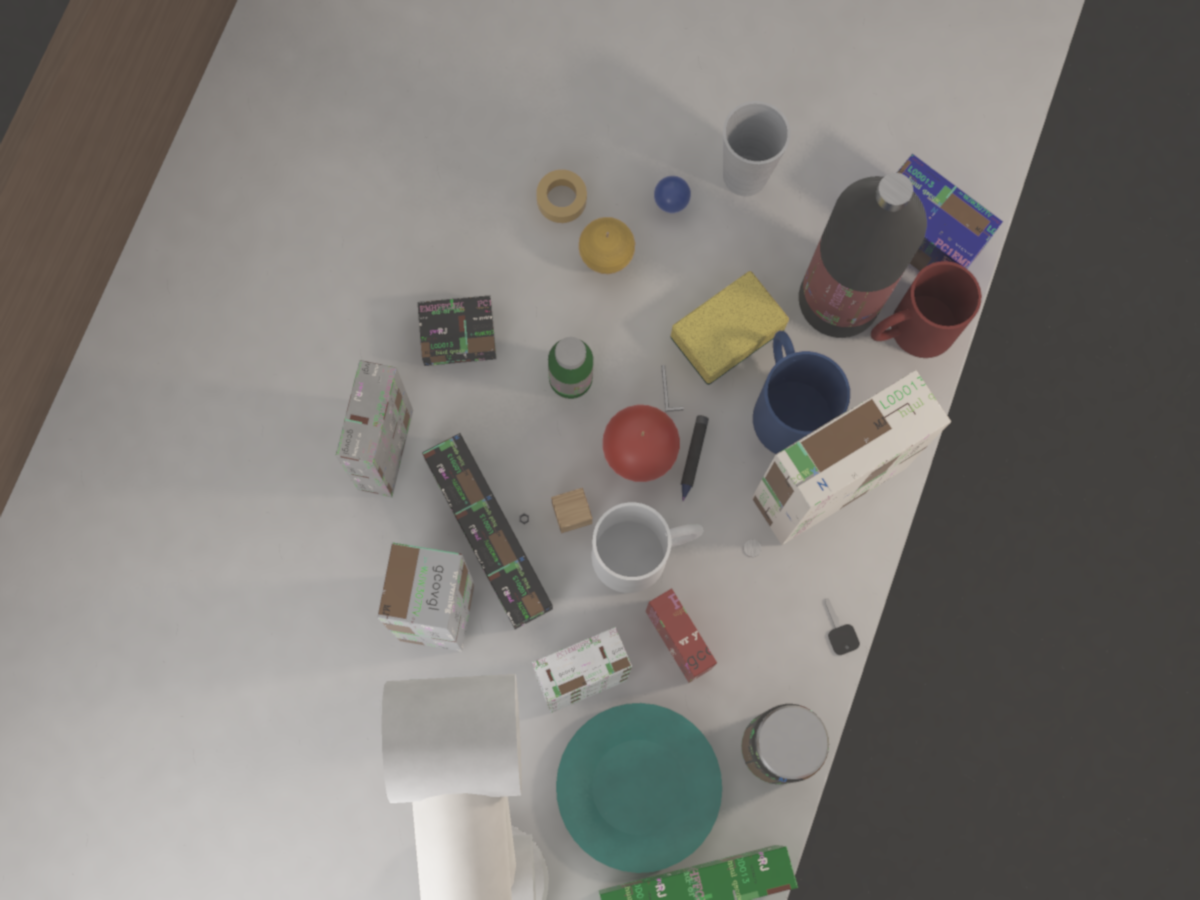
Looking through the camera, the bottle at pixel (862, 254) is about 4.9 feet away.
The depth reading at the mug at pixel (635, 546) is 5.5 feet.
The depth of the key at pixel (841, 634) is 5.4 feet.
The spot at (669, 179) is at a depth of 5.7 feet.
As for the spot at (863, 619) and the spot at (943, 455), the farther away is the spot at (943, 455).
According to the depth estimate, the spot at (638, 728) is 5.3 feet from the camera.
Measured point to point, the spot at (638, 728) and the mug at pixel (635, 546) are 0.6 feet apart.
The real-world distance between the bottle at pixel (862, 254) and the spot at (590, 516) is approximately 1.3 feet.
